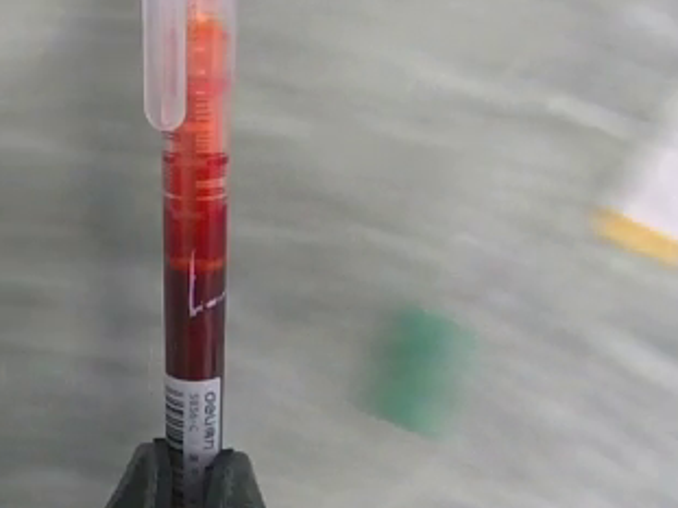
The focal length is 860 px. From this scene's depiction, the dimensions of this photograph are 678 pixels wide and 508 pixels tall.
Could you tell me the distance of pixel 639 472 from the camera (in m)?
0.31

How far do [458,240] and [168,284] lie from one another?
0.395 feet

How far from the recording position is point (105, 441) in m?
0.19

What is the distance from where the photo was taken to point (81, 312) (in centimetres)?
17.7

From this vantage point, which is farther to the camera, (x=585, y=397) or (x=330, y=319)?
(x=585, y=397)

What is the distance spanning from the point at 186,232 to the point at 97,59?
2.42 inches

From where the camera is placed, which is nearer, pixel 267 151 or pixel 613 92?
pixel 267 151

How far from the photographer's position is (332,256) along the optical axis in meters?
0.21

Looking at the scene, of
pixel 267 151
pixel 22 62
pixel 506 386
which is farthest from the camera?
pixel 506 386

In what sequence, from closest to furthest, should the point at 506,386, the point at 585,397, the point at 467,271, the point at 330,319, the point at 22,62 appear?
the point at 22,62 → the point at 330,319 → the point at 467,271 → the point at 506,386 → the point at 585,397

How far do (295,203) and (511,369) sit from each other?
0.10 meters

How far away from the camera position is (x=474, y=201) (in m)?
0.23

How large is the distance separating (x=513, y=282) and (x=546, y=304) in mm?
17

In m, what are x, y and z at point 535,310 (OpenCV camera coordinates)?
(0.056, 0.017, 0.256)

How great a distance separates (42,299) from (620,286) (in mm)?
179

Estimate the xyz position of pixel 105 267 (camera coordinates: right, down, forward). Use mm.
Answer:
(-49, 3, 178)

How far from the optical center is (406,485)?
247 mm

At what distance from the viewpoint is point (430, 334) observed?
0.24m

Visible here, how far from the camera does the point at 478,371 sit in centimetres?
25.0

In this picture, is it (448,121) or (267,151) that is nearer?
(267,151)

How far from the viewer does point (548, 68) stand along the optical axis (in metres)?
0.23

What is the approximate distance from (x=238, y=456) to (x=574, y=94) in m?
0.15

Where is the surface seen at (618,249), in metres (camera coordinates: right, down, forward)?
(0.083, 0.000, 0.269)
